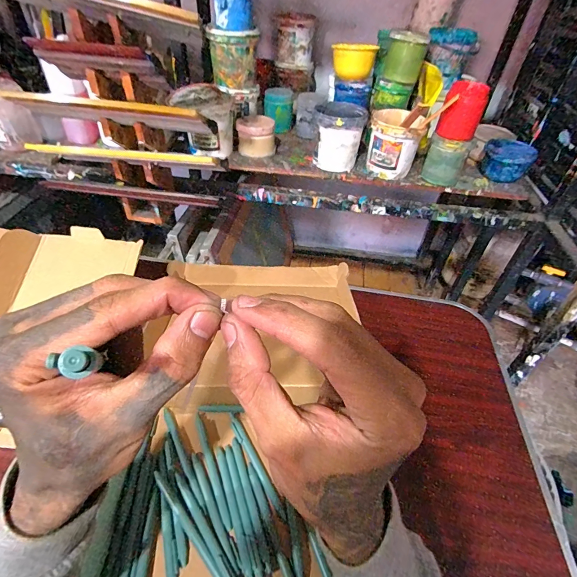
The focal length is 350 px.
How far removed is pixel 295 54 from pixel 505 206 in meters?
0.742

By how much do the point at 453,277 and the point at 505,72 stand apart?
65.2 cm

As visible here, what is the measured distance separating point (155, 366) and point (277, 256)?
126.4 cm

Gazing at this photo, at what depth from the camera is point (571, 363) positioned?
117.3cm

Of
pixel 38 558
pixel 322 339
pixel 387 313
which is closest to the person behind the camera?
pixel 322 339

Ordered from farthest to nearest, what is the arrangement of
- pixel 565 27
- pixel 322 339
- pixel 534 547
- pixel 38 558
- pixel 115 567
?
pixel 565 27, pixel 534 547, pixel 115 567, pixel 38 558, pixel 322 339

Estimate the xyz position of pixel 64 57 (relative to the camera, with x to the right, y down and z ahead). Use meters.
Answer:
(-0.364, -0.375, 0.567)

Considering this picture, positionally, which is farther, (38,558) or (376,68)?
(376,68)

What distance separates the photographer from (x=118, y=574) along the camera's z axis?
1.127 feet

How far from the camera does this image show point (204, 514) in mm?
390

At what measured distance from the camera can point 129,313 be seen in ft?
0.487

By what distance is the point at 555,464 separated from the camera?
1.013m

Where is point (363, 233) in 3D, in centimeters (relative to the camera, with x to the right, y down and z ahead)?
(34.2, -25.0, 159.6)

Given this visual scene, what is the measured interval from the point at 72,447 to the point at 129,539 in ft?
0.963

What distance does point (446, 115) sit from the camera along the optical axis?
0.730 meters

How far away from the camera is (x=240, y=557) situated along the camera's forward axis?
36.3cm

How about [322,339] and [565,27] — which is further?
[565,27]

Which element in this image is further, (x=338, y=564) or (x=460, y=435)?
(x=460, y=435)

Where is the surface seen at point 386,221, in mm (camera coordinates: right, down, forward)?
(435, -296, 1547)

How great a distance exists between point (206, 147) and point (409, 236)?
40.07 inches

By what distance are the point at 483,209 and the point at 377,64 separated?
47.0 centimetres

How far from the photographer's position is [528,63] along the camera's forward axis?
885 millimetres

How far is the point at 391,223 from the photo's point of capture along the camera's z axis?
1545 mm
